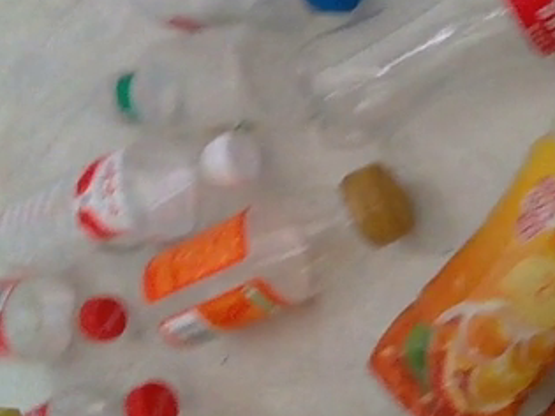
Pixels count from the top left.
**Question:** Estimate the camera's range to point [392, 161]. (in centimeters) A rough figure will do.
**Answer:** 37 cm.

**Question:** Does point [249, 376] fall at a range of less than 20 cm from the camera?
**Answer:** Nope.

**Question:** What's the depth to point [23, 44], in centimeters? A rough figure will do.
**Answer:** 65 cm.

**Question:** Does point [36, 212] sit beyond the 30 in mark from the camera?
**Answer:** Nope.

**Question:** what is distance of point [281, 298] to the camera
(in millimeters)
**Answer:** 360 mm.

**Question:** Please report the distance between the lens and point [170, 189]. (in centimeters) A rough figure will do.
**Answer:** 42 cm.

